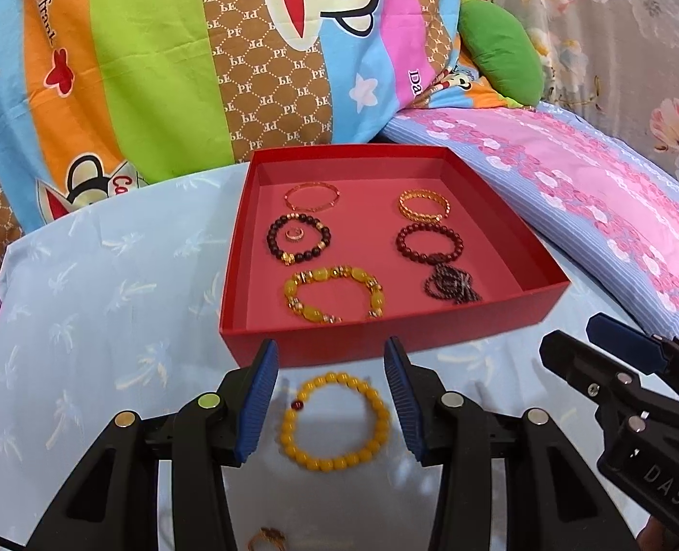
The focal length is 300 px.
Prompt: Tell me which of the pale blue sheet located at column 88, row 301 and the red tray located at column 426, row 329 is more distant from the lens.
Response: The pale blue sheet is the farther one.

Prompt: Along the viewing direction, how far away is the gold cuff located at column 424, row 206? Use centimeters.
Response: Depth: 31.6 centimeters.

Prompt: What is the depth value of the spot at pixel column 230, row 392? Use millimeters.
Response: Somewhere near 82 millimeters.

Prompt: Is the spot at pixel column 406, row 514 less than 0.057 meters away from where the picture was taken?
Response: no

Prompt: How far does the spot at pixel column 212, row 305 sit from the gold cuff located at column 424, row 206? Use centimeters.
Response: roughly 24.1 centimeters

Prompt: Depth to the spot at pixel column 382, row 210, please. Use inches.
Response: Maybe 12.0 inches.

